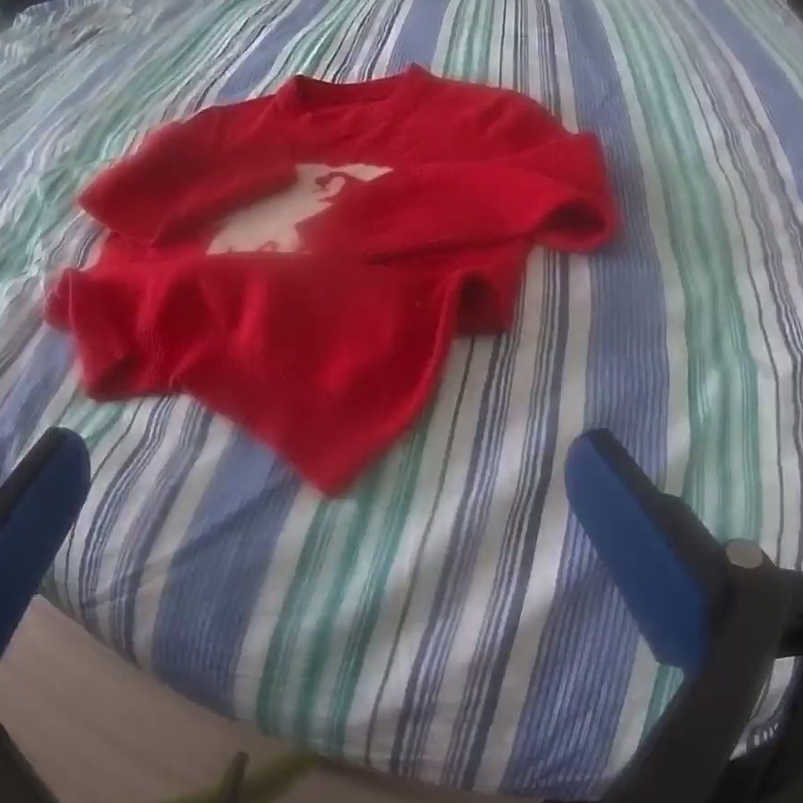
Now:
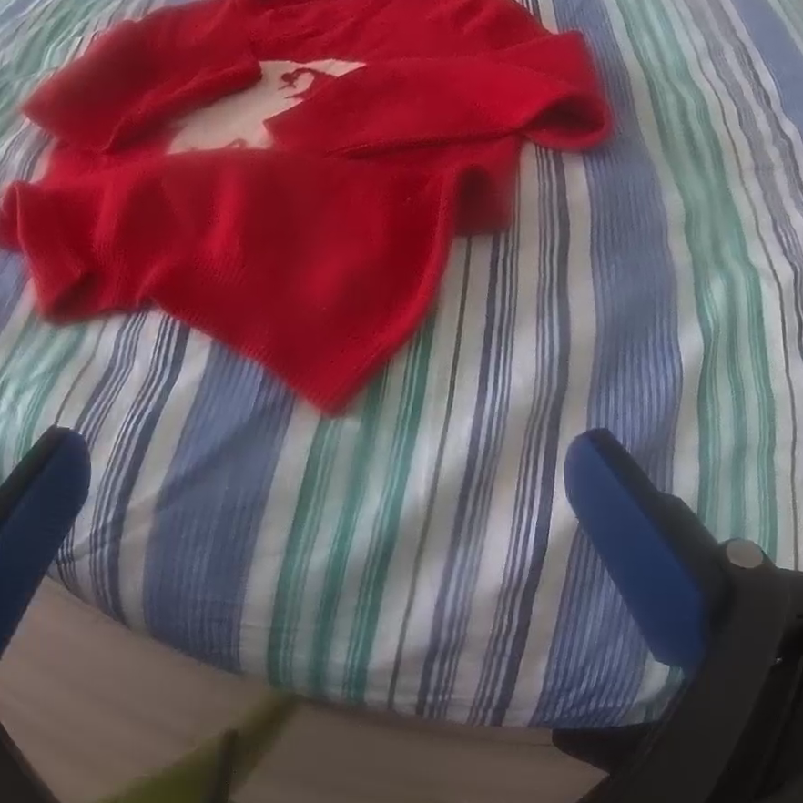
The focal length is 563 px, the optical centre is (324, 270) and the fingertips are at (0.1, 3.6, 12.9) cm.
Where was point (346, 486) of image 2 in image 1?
[339, 560]
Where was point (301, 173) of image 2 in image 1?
[322, 277]
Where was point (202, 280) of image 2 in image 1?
[228, 370]
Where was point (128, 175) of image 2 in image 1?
[170, 270]
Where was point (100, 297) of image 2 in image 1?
[138, 379]
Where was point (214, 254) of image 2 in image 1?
[240, 348]
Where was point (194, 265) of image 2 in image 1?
[222, 356]
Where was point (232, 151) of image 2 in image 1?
[263, 254]
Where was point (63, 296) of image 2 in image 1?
[106, 375]
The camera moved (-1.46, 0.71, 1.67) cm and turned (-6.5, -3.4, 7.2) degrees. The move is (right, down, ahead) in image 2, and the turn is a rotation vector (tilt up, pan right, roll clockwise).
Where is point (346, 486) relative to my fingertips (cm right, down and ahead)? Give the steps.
In image 1: (339, 560)
Lens distortion: too large to triangulate
Depth by eye: about 25.1 cm
Right of the camera: about 1.0 cm
Down from the camera: about 10.2 cm
From the fingertips = (right, down, depth) - fingertips = (1.0, 10.2, 25.1) - (0.1, 3.6, 12.9) = (0.9, 6.6, 12.2) cm
Between the fingers? no
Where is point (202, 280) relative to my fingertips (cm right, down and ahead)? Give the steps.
In image 1: (228, 370)
Lens distortion: too large to triangulate
Depth by eye: about 30.7 cm
Right of the camera = (x - centre x) * depth / focal length = (202 - 324) * 30.7 / 563 = -6.7 cm
Down from the camera = (y - centre y) * depth / focal length = (280 - 270) * 30.7 / 563 = 0.5 cm
From the fingertips = (right, down, depth) - fingertips = (-6.7, 0.5, 30.7) - (0.1, 3.6, 12.9) = (-6.8, -3.1, 17.8) cm
Between the fingers? no
